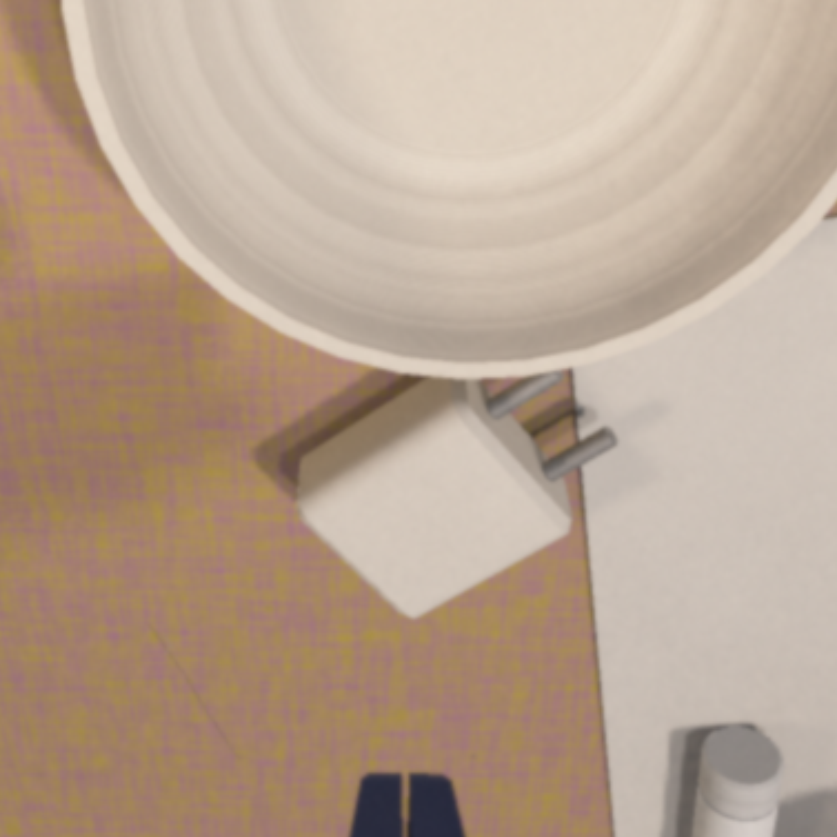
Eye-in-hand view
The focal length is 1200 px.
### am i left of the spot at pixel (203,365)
No.

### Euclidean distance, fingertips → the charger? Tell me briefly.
About 11.4 cm straight-line.

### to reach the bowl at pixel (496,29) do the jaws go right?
Yes.

